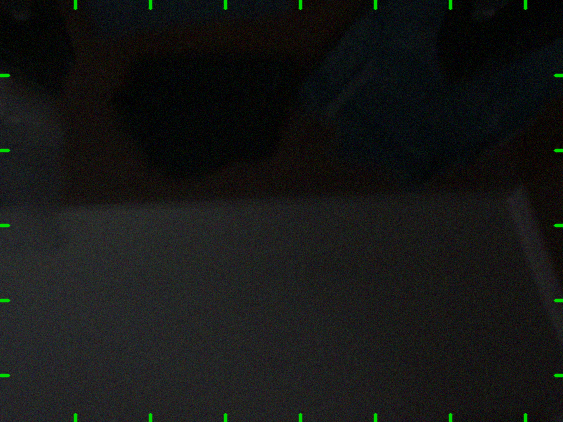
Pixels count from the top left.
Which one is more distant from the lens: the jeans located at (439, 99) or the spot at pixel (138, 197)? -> spot at pixel (138, 197)
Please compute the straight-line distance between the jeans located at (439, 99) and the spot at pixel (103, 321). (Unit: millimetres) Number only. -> 524
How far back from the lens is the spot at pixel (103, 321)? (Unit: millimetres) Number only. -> 544
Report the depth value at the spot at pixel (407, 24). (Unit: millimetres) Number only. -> 305
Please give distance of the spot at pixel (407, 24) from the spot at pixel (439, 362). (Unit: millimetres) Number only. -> 503
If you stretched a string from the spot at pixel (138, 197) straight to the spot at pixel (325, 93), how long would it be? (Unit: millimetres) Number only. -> 374
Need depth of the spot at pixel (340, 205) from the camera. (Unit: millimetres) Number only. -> 678
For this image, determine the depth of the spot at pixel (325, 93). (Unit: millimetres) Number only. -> 359
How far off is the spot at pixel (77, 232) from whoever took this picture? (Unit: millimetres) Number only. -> 587
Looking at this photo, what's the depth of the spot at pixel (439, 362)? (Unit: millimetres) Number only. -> 603
